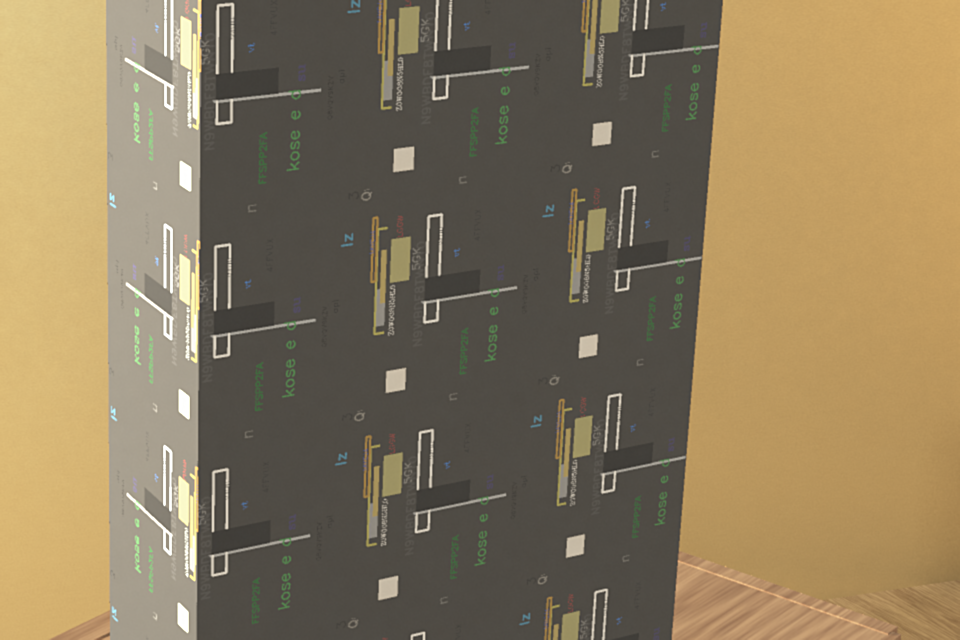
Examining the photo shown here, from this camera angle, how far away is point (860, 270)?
13.619 feet

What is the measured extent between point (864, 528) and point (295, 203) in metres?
3.735

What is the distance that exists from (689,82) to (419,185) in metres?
0.094

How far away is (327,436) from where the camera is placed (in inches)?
28.49

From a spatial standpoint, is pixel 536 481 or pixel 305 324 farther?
pixel 536 481

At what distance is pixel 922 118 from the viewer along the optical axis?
4095 millimetres

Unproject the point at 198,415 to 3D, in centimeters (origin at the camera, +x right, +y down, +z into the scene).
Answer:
(-7.8, 2.6, 69.9)

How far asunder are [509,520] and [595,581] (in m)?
0.044

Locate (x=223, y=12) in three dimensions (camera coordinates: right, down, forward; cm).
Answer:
(-6.7, -8.1, 66.2)

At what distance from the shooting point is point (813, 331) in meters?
4.158

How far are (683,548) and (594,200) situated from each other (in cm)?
350.1

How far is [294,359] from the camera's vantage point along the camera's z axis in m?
0.709

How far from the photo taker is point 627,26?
0.732m

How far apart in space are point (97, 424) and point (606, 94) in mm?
3062

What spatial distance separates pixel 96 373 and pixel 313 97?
120.61 inches

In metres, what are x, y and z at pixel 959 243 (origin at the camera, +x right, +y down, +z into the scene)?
(0.798, -0.127, 4.208)

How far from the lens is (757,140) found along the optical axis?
157.13 inches

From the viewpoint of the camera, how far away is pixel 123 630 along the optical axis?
30.37 inches

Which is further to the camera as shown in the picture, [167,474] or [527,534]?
[527,534]

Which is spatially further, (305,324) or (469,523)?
(469,523)

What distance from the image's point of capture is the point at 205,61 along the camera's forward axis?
66.4 cm
